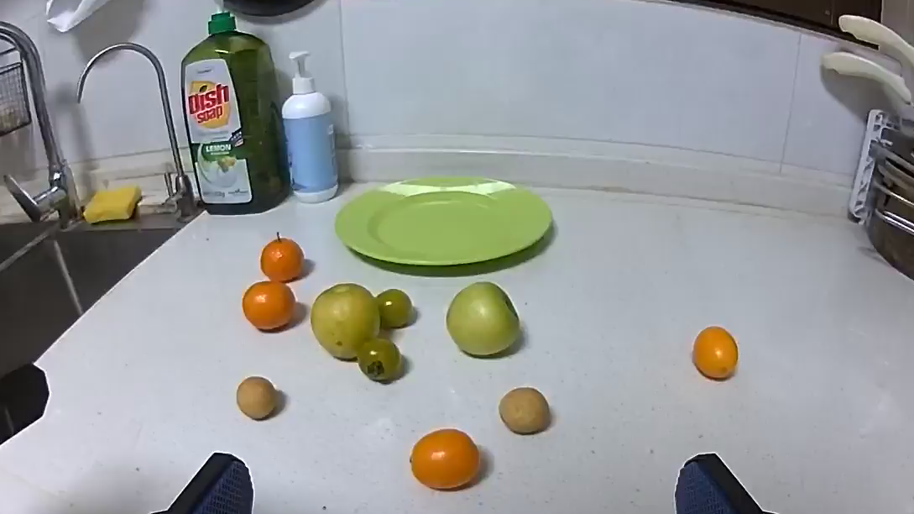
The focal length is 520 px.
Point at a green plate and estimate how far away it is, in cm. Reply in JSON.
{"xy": [436, 219], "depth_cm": 55.2}
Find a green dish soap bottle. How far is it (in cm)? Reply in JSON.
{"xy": [230, 109], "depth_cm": 52.3}
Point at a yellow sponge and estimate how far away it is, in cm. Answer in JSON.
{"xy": [113, 204], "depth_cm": 64.8}
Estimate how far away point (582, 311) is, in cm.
40.8
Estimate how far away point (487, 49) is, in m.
0.577
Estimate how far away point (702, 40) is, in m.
0.529
